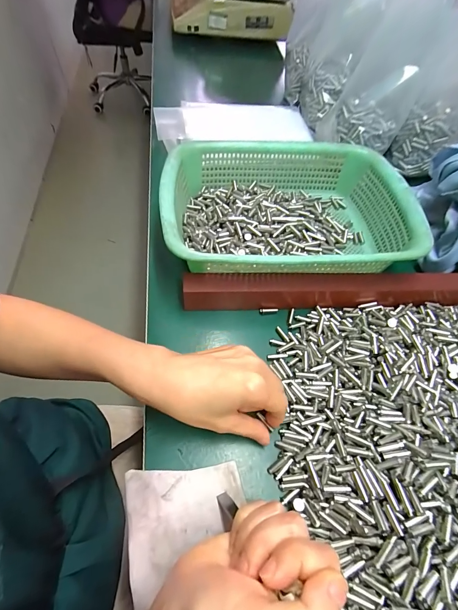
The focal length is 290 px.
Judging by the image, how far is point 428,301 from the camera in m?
0.359

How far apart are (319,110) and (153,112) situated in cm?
31.4

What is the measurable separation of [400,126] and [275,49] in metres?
0.601

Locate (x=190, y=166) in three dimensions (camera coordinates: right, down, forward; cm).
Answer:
(-5.5, -19.6, 41.8)

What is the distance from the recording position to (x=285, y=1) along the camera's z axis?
2.501ft

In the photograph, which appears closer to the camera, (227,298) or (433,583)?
(433,583)

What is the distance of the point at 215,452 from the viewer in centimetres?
25.8

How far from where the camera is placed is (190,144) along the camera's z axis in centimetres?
40.1

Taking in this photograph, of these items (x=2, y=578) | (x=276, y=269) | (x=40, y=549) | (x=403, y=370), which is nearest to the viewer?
(x=2, y=578)

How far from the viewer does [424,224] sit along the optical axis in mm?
331

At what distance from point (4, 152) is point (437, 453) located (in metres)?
1.762

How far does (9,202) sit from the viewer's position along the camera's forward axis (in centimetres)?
146.2

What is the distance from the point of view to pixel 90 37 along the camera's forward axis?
179.1 centimetres

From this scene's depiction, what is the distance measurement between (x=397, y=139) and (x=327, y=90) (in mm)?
165

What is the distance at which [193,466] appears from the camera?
0.817 feet

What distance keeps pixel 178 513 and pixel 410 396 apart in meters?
0.220

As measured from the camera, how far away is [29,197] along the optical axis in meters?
1.496

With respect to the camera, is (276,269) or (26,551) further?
(276,269)

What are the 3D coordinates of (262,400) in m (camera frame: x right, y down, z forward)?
(0.025, 0.072, 0.218)

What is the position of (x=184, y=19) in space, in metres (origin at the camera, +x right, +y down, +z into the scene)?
(-0.114, -0.725, 0.747)

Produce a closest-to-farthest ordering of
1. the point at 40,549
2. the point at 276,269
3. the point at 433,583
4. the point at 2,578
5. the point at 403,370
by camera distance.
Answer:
the point at 2,578
the point at 433,583
the point at 40,549
the point at 403,370
the point at 276,269

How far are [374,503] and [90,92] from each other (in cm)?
291.5

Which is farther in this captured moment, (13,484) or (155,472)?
(155,472)
